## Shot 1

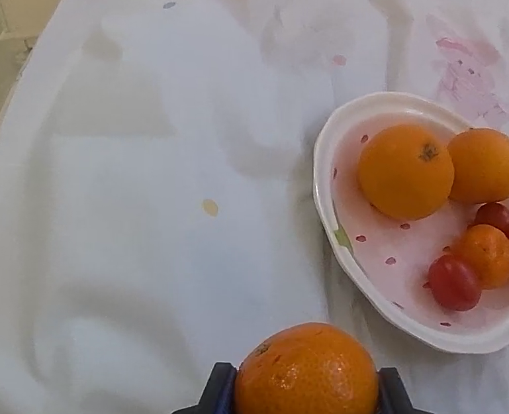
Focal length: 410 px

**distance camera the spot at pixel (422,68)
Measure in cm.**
33.4

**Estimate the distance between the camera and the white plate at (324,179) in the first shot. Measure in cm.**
24.0

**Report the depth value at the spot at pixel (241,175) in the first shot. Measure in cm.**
23.5

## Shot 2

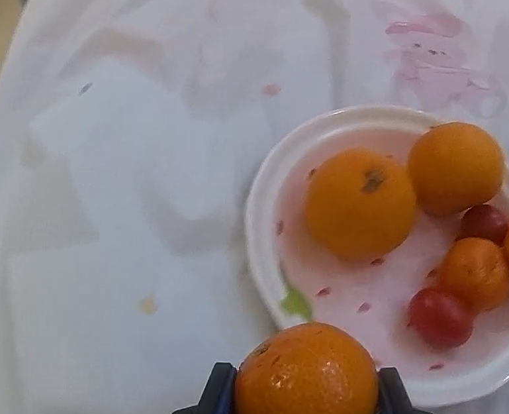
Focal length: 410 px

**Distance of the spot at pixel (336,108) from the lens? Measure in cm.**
28.2

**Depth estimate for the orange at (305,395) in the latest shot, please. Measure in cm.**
9.0

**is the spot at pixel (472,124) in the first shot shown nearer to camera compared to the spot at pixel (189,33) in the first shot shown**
no

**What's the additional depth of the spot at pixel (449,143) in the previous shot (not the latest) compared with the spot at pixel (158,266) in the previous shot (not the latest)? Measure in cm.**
7.7

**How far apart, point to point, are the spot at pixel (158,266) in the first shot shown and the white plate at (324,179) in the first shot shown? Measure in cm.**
10.9

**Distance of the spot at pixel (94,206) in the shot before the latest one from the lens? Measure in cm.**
20.7

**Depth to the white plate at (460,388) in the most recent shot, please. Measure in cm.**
17.4

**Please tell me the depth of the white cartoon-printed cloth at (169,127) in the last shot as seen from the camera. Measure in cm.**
27.3

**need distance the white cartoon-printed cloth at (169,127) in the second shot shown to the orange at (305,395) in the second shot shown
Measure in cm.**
22.0

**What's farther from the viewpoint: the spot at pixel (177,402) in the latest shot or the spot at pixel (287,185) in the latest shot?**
spot at pixel (287,185) in the latest shot

